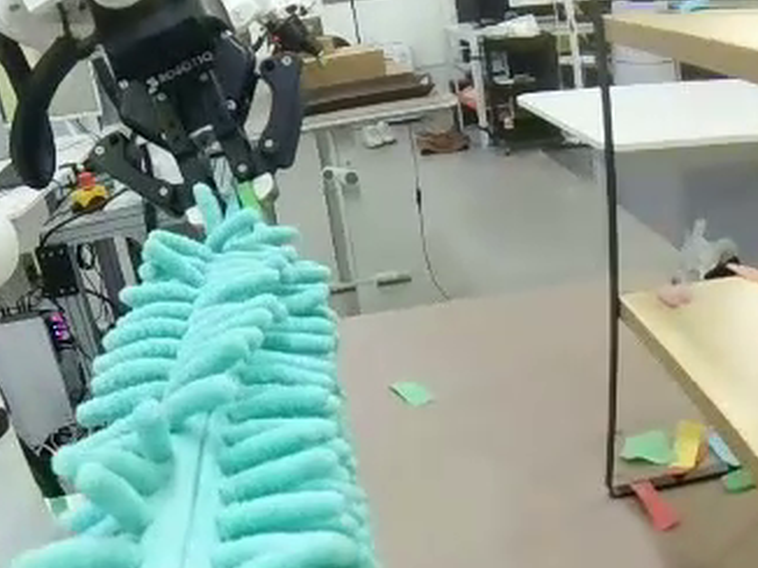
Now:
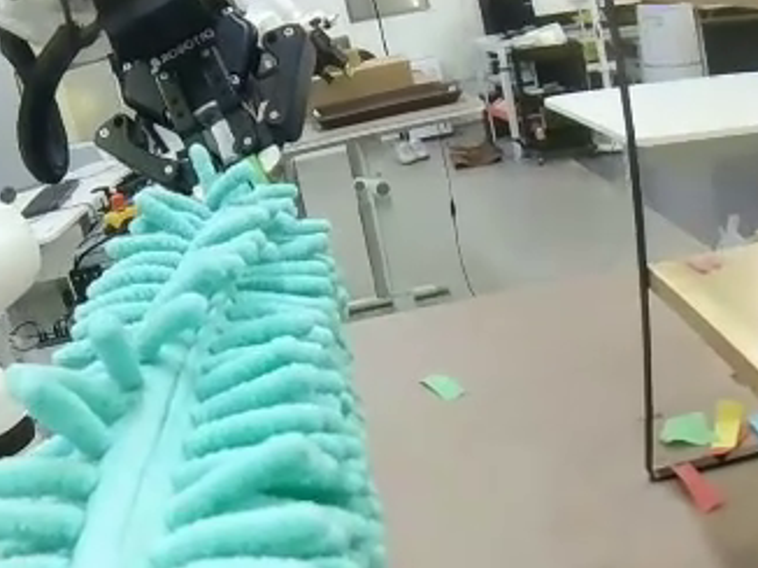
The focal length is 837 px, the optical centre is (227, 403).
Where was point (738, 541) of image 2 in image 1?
[692, 559]
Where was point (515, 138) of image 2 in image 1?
[482, 126]
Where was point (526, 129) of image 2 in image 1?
[494, 118]
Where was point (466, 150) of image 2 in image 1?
[433, 136]
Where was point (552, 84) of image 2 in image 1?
[523, 76]
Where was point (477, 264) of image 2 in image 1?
[442, 255]
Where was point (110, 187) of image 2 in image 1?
[77, 164]
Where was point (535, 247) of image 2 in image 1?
[499, 238]
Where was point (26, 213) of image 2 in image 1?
out of view
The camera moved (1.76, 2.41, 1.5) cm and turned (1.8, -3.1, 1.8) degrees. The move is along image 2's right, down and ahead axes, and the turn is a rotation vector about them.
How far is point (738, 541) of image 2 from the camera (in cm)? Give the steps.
Match in image 1: (692, 559)
Lens distortion: too large to triangulate
Depth ≈ 46.1 cm
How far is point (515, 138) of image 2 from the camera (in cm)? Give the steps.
Match in image 1: (482, 126)
Lens distortion: too large to triangulate
Depth ≈ 516.2 cm
